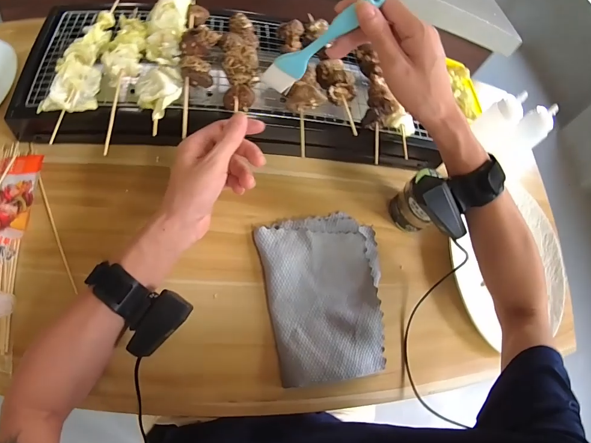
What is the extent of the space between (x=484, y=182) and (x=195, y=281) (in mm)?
316

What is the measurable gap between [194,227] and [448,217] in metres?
0.250

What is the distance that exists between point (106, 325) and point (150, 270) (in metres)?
0.066

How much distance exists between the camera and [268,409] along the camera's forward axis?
0.366 meters

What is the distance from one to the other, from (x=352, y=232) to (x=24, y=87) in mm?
460

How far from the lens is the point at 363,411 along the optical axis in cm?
61.2

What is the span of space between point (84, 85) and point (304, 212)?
31.3cm

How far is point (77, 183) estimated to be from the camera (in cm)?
38.8

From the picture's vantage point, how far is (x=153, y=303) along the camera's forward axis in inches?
12.29

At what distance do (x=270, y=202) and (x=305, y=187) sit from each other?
54mm

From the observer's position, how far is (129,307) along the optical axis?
30.6cm

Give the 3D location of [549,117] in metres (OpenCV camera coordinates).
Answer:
(0.433, -0.173, 0.496)

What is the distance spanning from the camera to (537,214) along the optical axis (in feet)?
1.952

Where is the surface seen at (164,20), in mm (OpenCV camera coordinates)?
(-154, -255, 394)

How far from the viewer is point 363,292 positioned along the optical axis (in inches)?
17.31

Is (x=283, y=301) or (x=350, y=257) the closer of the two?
(x=283, y=301)

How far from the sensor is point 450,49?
75.3cm

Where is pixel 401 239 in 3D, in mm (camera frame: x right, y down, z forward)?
(144, 23, 489)

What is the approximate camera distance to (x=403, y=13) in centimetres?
27.4
